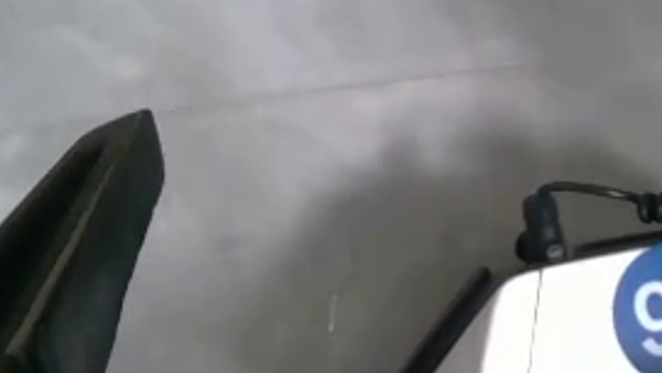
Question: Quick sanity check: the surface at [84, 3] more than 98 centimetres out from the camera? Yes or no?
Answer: no

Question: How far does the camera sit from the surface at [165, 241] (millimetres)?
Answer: 765

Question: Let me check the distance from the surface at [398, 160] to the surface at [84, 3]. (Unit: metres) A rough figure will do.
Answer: 0.34

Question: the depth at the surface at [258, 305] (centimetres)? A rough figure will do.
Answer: 76

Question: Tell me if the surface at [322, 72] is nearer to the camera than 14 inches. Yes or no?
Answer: no

